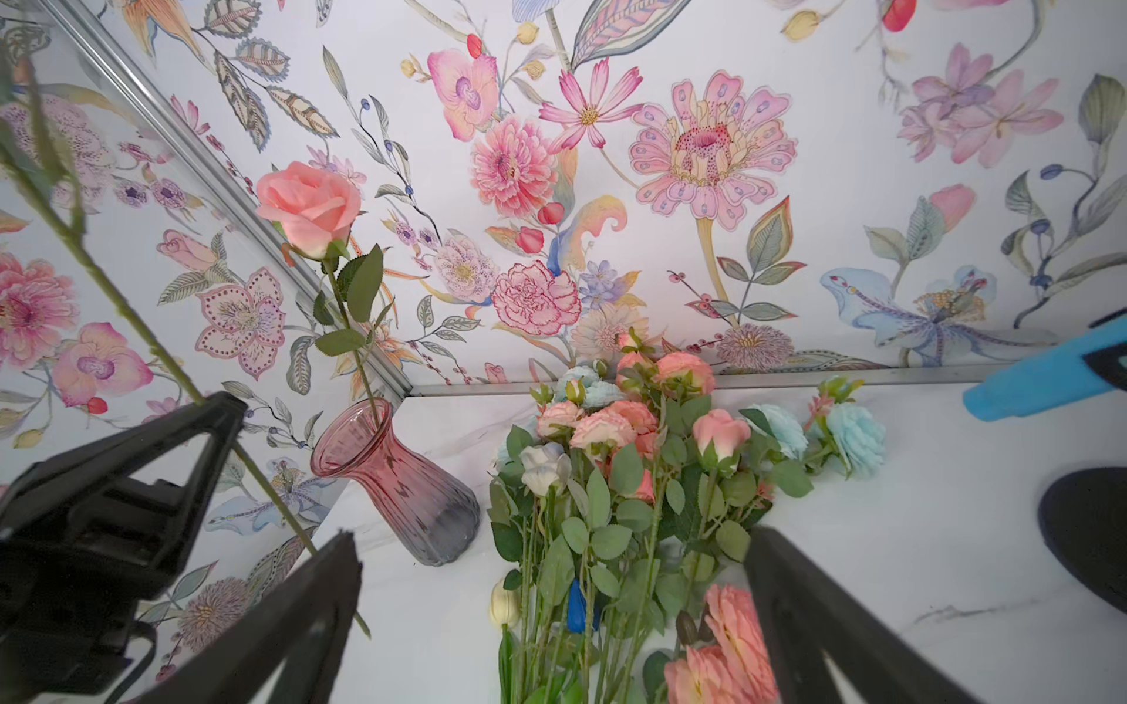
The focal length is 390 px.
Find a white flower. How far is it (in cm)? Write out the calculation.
Pixel: (546, 460)
Edges: (523, 474), (570, 465)
Span in pixels = sqrt((570 - 523)^2 + (474 - 465)^2) = 48 px
True span: about 5.5 cm
Depth = focal length * true span / span in pixels = 390 * 5.5 / 48 = 44.7 cm
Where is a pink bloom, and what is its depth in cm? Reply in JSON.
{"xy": [244, 314], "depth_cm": 68.0}
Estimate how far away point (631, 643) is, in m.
0.358
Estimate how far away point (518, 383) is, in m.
0.755
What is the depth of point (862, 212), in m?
0.377
